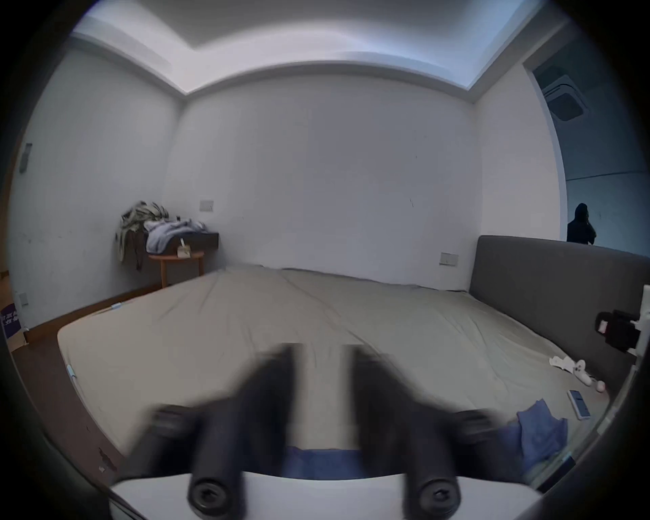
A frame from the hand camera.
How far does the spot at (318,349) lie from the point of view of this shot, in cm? About 54.9 centimetres from the camera.
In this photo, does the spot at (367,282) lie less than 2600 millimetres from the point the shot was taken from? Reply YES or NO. YES.
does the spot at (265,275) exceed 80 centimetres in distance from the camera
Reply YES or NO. YES.
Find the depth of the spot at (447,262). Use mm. About 1386 millimetres from the camera.
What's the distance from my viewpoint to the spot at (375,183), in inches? I'd estimate 54.1 inches.
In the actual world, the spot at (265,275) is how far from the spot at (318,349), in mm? Just about 855 millimetres.
